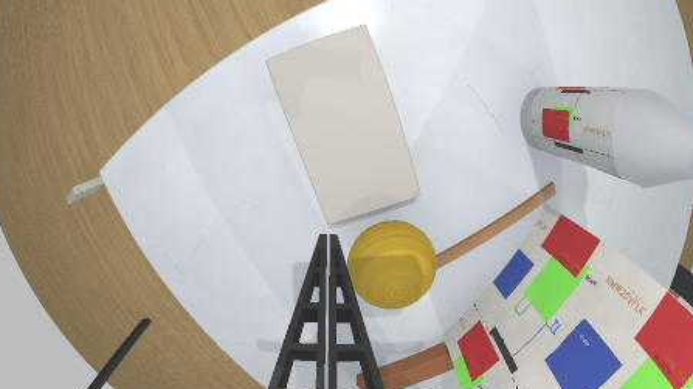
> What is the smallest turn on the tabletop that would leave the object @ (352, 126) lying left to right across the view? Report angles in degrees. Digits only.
71
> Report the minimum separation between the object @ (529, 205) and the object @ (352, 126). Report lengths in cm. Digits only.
7
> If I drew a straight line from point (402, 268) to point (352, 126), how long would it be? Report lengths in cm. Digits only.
10
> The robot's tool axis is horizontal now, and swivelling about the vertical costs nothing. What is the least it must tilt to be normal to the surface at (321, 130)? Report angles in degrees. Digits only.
90
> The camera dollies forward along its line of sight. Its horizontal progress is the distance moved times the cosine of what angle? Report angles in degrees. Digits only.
71
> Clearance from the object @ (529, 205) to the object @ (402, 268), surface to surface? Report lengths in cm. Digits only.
2
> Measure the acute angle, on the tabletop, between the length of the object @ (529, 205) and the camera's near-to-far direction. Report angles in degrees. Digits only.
58
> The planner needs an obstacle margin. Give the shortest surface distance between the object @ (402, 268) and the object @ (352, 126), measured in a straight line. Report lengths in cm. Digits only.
1
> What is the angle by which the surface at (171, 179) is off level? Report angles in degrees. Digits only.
0
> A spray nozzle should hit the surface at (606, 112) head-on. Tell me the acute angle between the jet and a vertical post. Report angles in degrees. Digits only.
90
